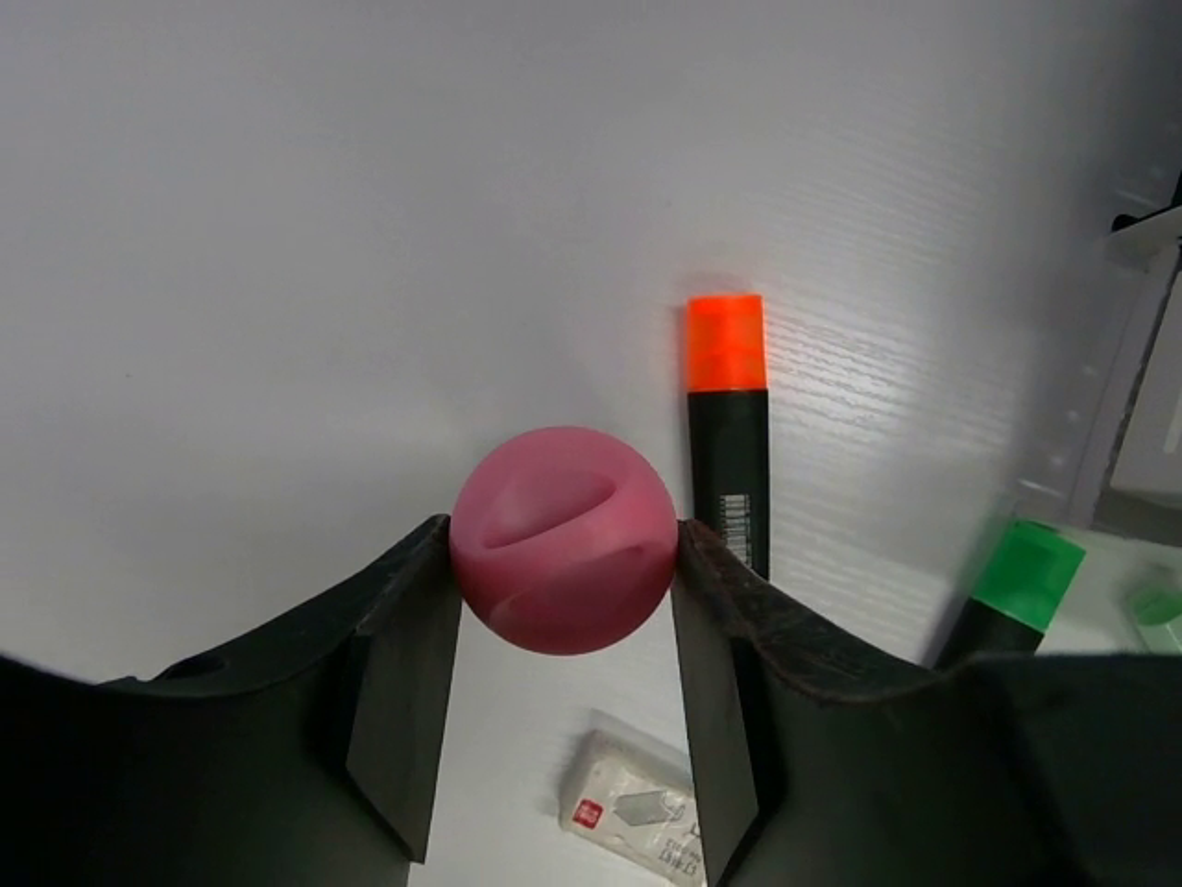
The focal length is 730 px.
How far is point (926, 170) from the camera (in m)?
0.256
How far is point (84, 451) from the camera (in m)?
0.253
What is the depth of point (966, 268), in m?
0.257
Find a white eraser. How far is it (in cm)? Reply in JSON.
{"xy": [630, 802], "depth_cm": 24.2}
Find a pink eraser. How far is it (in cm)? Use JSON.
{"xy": [564, 518], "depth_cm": 13.1}
